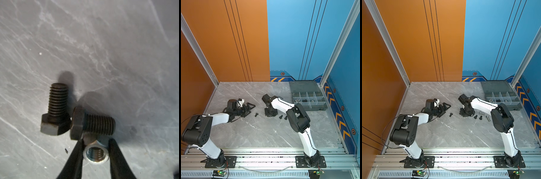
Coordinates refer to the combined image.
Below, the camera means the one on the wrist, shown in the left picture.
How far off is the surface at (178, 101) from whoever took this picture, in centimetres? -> It's about 7.3 cm away.
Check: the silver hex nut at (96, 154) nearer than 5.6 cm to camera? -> no
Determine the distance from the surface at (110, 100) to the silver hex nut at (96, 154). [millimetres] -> Estimated: 47 mm.
